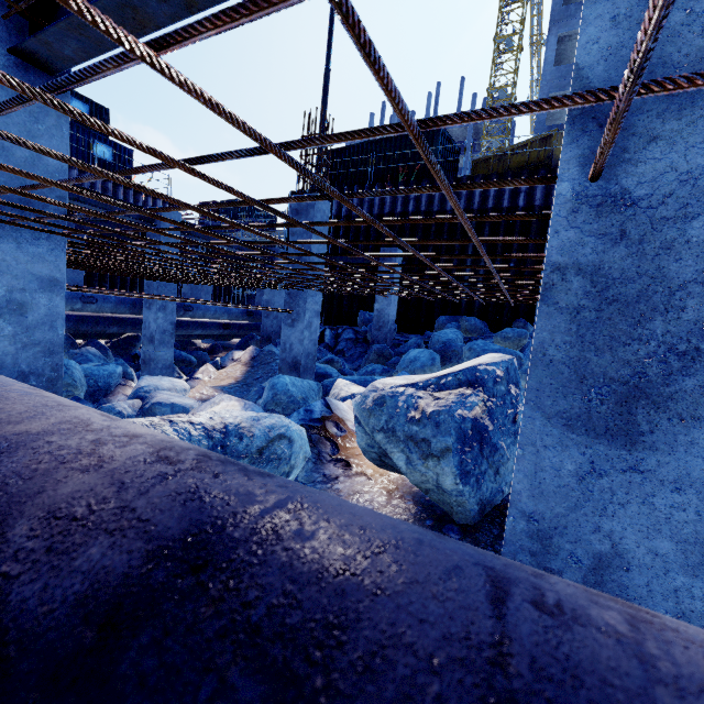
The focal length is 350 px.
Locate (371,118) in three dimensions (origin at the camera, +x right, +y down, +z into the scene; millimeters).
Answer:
(3121, -37893, 57062)

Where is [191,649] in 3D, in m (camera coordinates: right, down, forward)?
(-0.15, 0.27, 0.32)

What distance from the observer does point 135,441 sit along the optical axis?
2.22 ft

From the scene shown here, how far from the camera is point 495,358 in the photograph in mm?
2621

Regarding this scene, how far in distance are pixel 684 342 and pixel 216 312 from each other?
14739mm

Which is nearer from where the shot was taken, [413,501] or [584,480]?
[584,480]

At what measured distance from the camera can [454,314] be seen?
44.5ft

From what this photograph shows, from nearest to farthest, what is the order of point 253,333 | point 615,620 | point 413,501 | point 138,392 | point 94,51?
point 615,620
point 413,501
point 94,51
point 138,392
point 253,333

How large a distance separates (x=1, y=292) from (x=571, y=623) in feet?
15.1

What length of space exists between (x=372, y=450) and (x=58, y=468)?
1.85 metres

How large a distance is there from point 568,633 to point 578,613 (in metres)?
0.04

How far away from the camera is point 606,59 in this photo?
1.08 meters

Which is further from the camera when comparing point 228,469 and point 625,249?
point 625,249

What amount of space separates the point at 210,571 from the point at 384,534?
212mm

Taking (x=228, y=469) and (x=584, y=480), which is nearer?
(x=228, y=469)

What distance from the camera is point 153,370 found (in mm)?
10016

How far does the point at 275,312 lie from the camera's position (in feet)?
47.2

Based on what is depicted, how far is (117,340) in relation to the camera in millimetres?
12477

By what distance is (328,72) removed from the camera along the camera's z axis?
1638cm

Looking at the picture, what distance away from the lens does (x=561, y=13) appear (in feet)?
81.3

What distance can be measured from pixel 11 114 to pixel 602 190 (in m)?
4.65

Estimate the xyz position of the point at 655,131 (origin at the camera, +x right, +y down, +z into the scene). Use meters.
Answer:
(0.89, -0.65, 1.03)

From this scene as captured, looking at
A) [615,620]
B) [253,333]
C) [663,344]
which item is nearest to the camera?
[615,620]
